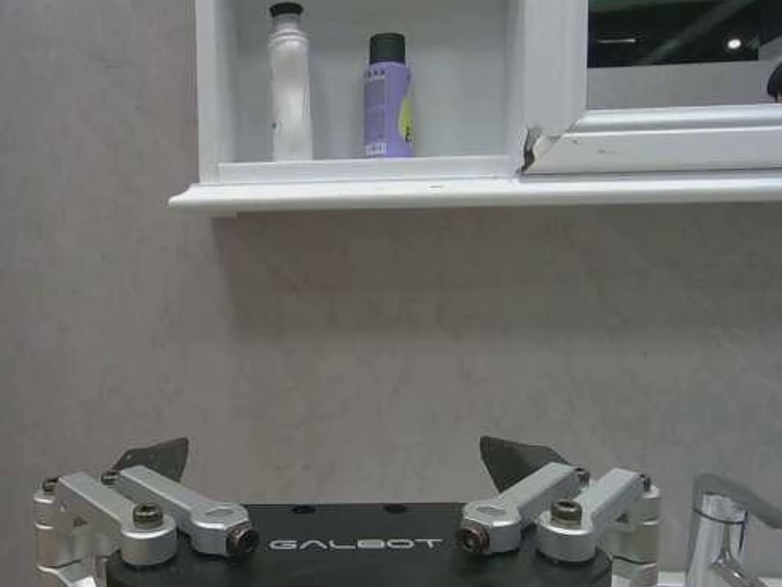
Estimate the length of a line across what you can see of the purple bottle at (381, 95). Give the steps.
Physical size ≈ 4.1 cm
Endpoints: (364, 95), (409, 95)
Apparent size = 409 - 364 = 45 px
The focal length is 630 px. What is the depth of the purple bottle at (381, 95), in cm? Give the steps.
Distance = focal length × physical size / apparent size = 630 × 4.1 / 45 = 57.4 cm
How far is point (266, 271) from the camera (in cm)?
66.2
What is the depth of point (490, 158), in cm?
51.8
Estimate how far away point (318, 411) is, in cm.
66.8
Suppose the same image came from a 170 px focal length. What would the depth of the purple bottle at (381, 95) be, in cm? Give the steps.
Distance = focal length × physical size / apparent size = 170 × 4.1 / 45 = 15.5 cm
